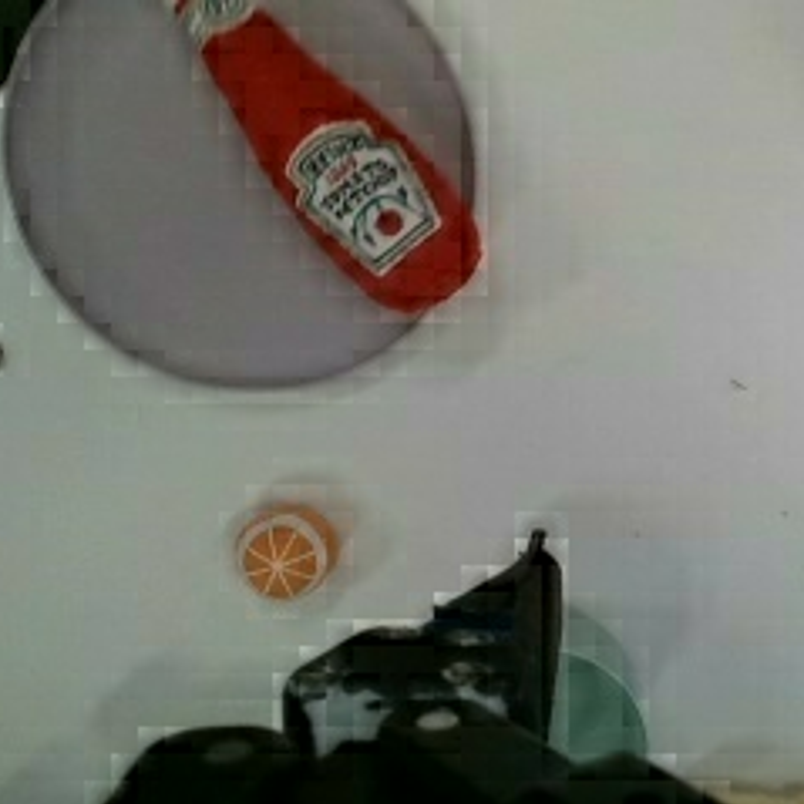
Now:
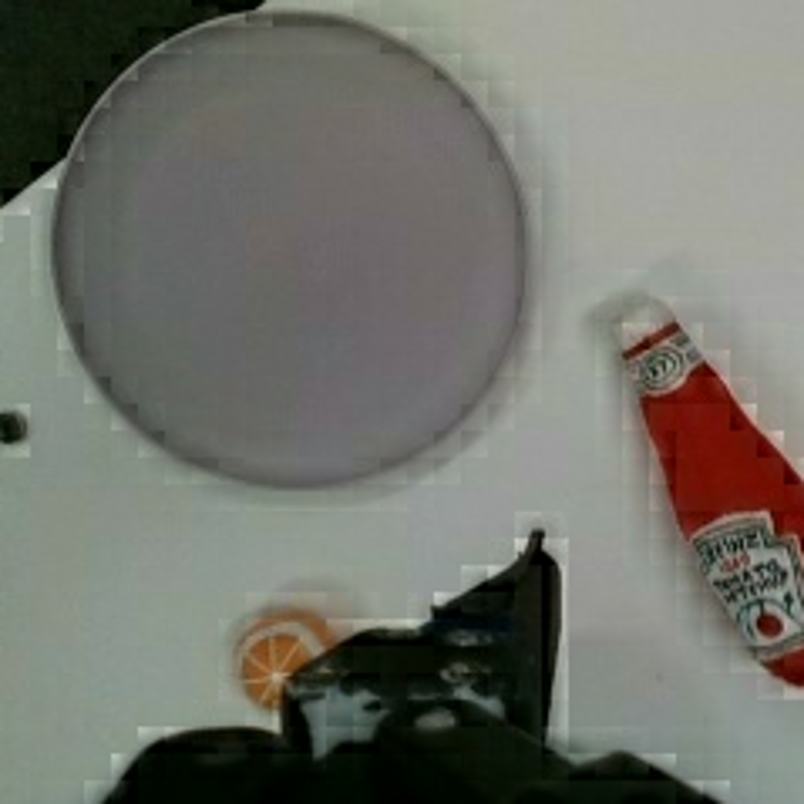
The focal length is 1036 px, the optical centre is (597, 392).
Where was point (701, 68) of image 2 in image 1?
[711, 218]
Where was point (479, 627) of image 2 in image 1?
on the gripper
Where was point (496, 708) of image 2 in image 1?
on the gripper
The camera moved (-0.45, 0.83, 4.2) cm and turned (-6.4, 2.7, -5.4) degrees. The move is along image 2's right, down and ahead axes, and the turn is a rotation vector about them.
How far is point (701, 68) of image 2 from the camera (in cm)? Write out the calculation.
Match in image 1: (711, 218)
Lens distortion: small
With the camera's turn undone = (711, 218) rotated by (6.4, -2.7, 5.4) degrees = (686, 107)
Shift in y = 107 - 68 = 39 px
Pixels from centre = 107 - 392 = -285 px
Depth = (focal length · move down - pixels from centre · move ahead) / shift = (1036 · 0.83 - (-285) · 4.2) / 39 = (859.88 - (-1197)) / 39 = 2056.88 / 39 = 52.7 cm
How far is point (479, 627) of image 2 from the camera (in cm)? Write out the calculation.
Match in image 1: it moves with the camera, so can't triangulate
Depth ≈ 12.6 cm
